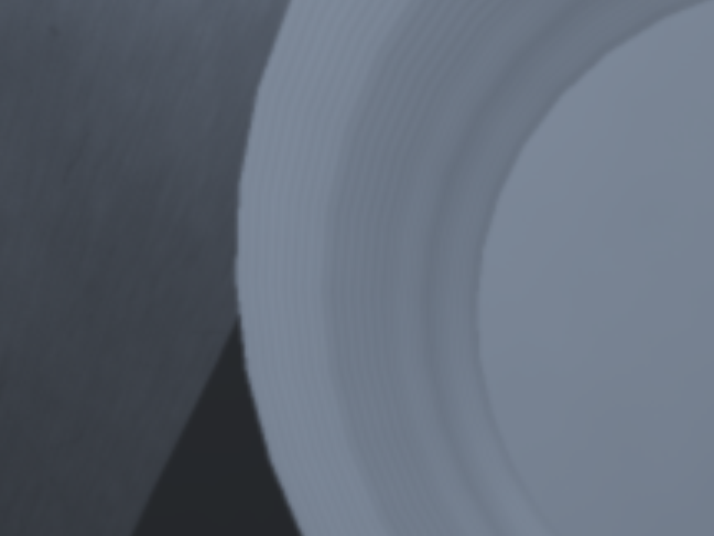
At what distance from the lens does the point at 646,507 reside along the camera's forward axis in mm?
187

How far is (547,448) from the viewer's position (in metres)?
0.196

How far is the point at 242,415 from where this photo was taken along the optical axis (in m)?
0.246

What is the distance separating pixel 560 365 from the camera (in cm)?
18.9

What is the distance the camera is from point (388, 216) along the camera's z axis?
19.4cm

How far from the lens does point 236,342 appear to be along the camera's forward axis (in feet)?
0.788

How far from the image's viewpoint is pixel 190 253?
0.241 m
